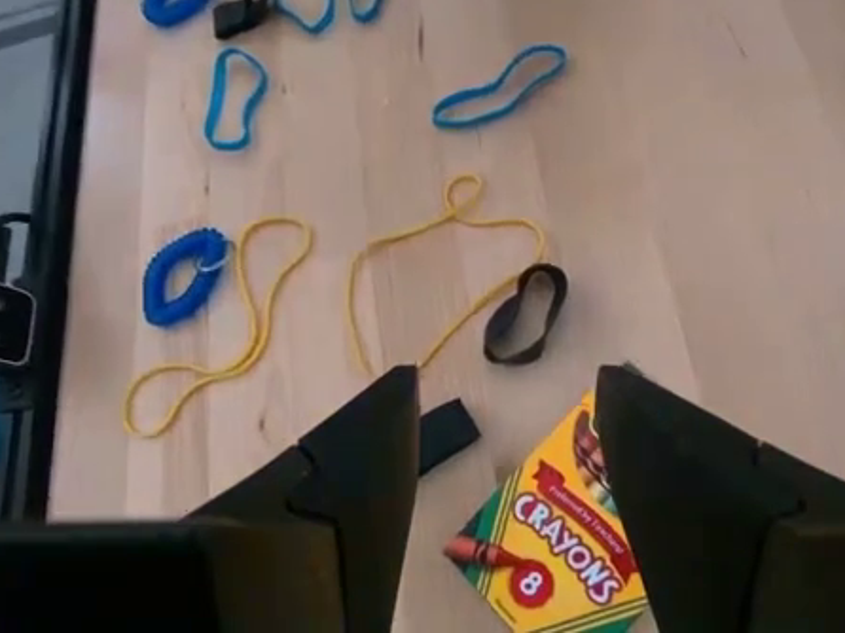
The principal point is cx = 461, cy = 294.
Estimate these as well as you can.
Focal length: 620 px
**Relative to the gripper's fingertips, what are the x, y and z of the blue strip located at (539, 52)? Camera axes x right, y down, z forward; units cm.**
(3.5, -15.0, 23.4)

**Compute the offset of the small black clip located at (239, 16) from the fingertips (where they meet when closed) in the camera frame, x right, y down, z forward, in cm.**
(-15.0, -19.3, 28.3)

